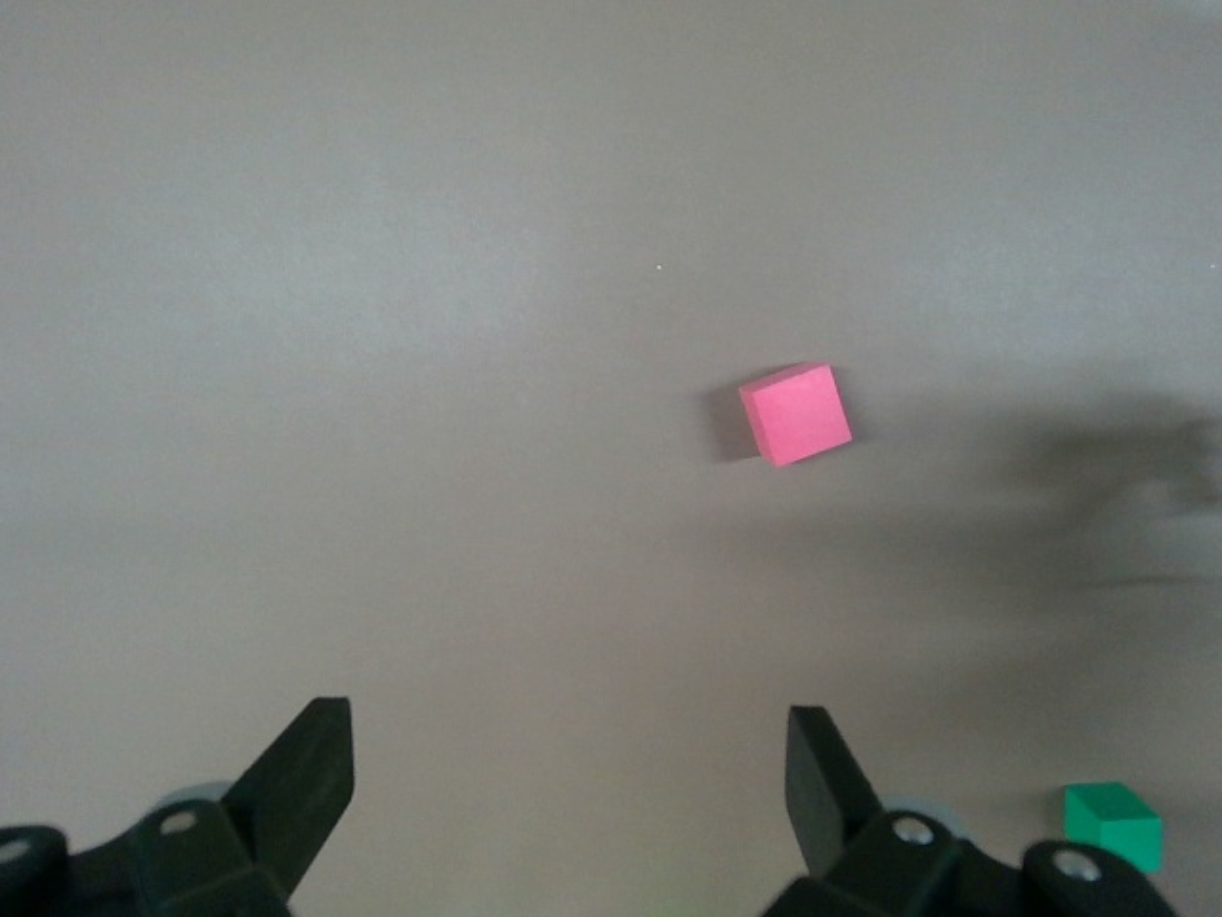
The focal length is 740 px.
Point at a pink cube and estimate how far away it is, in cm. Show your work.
Pixel: (795, 409)
Edges: (753, 428), (838, 399)
Span in the image = √((838 − 753)² + (428 − 399)²) = 90 px
True span ≈ 6.4 cm
Depth = focal length × true span / span in the image = 740 × 6.4 / 90 = 52.6 cm
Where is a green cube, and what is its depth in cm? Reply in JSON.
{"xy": [1104, 812], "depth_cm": 61.9}
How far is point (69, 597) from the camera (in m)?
0.627
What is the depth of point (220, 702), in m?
0.642
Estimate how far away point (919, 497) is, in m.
0.608
